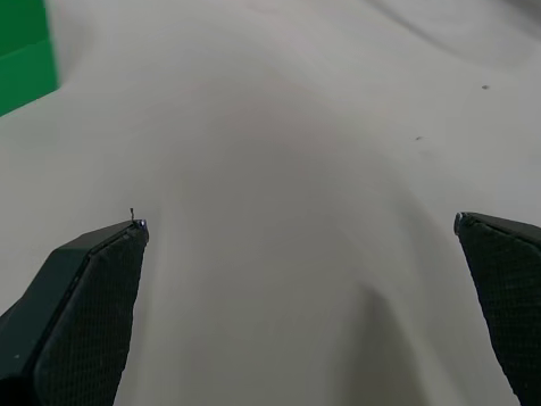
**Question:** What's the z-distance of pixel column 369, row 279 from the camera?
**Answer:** 12.8 centimeters

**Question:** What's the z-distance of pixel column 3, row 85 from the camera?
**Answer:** 14.0 centimeters

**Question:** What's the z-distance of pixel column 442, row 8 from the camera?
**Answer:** 25.2 centimeters

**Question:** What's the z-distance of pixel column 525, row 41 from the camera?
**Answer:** 25.0 centimeters

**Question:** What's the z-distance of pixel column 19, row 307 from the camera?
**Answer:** 6.2 centimeters

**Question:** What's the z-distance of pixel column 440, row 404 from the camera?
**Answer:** 10.9 centimeters

